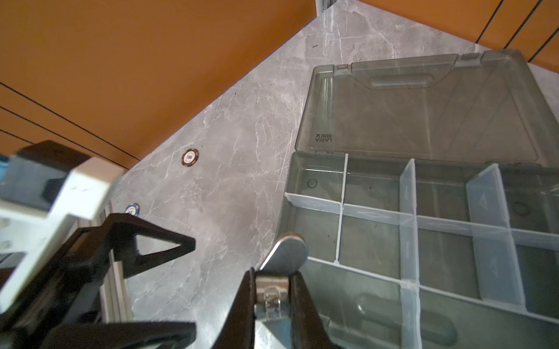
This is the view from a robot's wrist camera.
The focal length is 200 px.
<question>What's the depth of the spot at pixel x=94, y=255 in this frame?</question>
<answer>Approximately 15.5 cm.</answer>
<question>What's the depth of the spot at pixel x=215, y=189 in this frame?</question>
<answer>Approximately 36.1 cm.</answer>
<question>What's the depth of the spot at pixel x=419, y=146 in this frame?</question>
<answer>Approximately 28.5 cm.</answer>
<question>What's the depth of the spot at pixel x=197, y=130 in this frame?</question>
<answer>Approximately 43.8 cm.</answer>
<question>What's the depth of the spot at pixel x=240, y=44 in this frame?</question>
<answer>Approximately 49.1 cm.</answer>
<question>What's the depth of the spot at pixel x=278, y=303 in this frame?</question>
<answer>Approximately 7.5 cm.</answer>
